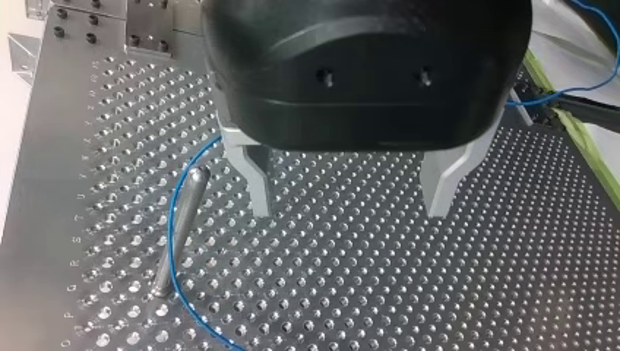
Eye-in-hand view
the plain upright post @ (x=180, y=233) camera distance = 28 cm.
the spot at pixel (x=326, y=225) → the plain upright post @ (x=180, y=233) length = 20 cm.
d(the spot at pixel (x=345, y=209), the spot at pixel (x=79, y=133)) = 27 cm.
